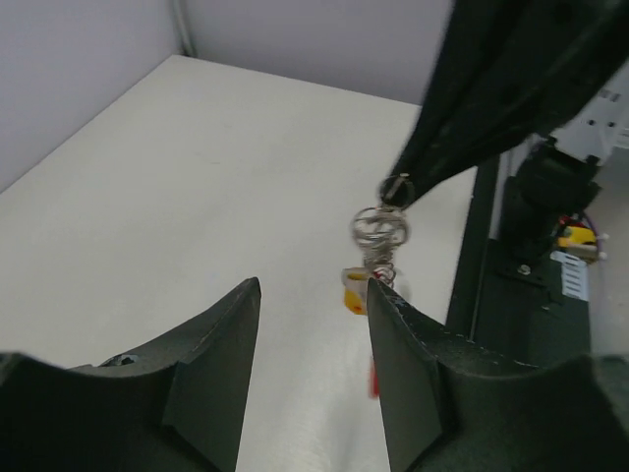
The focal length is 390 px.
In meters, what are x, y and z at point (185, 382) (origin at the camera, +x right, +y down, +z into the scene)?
(-0.023, 0.024, 0.067)

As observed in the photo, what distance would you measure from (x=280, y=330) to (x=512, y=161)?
18.82 inches

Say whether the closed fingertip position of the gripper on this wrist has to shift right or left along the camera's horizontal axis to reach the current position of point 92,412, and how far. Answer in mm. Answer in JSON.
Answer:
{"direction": "left", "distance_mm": 25}

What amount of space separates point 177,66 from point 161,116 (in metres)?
0.181

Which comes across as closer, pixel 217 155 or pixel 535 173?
pixel 535 173

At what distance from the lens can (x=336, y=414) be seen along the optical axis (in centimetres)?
40.7

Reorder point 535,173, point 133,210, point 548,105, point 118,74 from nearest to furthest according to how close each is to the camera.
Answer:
point 548,105, point 535,173, point 133,210, point 118,74

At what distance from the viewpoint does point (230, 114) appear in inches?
28.45

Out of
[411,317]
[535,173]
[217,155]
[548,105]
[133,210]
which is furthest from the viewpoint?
[217,155]

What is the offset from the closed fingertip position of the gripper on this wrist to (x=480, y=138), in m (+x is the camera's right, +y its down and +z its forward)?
(0.076, -0.064, 0.025)

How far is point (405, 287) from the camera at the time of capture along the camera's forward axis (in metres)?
0.502

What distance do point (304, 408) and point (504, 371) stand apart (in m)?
0.384

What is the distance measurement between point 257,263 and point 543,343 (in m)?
0.366

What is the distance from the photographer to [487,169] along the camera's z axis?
2.082 ft

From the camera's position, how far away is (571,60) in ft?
0.446

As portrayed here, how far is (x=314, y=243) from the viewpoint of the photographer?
54.2 centimetres

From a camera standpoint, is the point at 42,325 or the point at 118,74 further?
the point at 118,74

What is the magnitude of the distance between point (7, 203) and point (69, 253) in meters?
0.162

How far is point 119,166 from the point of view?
637mm

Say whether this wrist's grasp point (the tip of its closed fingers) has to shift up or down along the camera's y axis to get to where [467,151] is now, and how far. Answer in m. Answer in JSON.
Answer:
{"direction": "up", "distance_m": 0.061}

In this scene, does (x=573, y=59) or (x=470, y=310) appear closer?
(x=573, y=59)

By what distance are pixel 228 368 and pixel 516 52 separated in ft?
0.482

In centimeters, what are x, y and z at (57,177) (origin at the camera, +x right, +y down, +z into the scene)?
(-42.1, -10.5, 62.0)

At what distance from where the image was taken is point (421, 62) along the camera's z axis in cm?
73.3

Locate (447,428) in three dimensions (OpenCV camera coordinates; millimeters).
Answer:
(21, 29, 60)

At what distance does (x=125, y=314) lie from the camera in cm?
47.3

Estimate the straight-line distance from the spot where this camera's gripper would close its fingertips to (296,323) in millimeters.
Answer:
331
